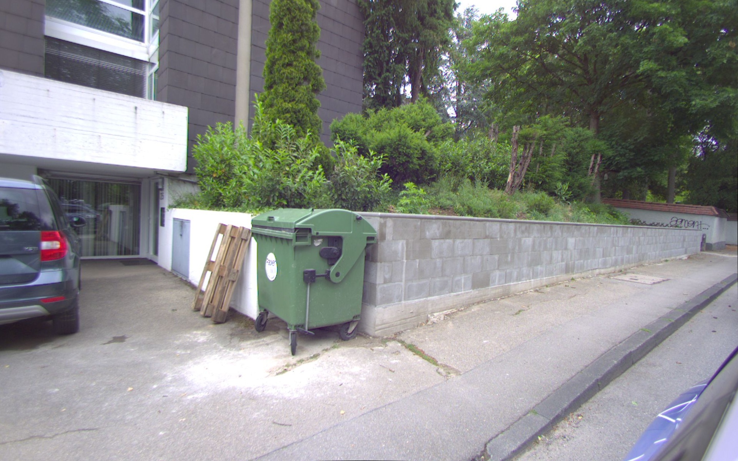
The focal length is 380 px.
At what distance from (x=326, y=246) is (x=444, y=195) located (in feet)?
16.7

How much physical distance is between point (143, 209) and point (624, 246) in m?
13.1

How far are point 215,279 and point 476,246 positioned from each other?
12.3 feet

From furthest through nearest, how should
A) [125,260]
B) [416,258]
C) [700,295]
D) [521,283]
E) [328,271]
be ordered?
[125,260] → [700,295] → [521,283] → [416,258] → [328,271]

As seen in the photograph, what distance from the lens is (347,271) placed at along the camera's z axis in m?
4.02

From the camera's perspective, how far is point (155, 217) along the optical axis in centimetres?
1044

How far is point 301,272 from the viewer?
12.5 ft

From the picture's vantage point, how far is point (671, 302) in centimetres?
640

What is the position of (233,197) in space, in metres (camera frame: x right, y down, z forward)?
(-2.43, -0.51, 7.12)

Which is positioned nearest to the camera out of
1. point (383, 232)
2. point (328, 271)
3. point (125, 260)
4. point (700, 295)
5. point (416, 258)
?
point (328, 271)

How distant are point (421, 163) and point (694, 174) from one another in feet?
74.4

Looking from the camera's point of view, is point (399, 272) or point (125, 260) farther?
point (125, 260)

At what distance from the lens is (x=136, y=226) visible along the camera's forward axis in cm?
1015

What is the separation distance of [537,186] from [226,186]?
10.8m

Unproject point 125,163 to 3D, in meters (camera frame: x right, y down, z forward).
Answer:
(-4.65, -1.17, 7.42)

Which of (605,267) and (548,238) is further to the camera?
(605,267)

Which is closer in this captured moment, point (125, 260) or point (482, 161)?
point (125, 260)

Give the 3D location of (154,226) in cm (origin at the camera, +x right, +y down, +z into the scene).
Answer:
(-537, 0, 976)

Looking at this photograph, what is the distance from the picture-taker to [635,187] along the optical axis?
897 inches

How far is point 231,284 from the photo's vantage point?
196 inches

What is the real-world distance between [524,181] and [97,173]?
12.9 m

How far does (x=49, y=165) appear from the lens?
8.13 m

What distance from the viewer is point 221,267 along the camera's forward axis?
200 inches
